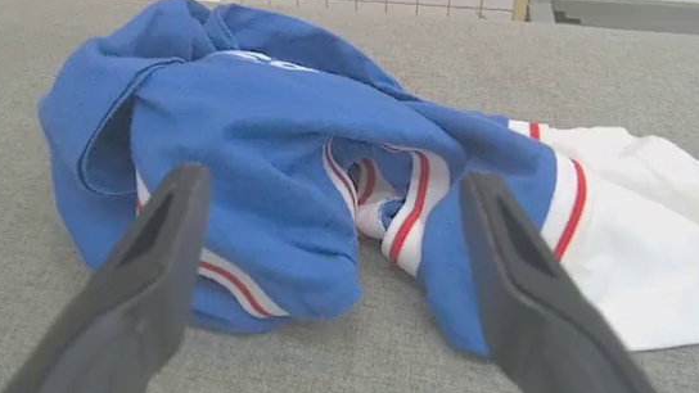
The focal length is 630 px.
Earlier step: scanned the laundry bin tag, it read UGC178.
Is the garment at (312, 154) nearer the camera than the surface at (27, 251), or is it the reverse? garment at (312, 154)
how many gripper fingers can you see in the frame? Two gripper fingers are visible.
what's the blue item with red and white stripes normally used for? Wearing as clothing
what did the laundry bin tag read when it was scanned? The laundry bin tag read UGC178.
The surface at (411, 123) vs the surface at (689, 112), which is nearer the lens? surface at (411, 123)
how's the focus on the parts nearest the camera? Soft and blurry
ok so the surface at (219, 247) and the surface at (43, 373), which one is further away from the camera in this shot surface at (219, 247)
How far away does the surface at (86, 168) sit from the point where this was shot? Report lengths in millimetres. 233
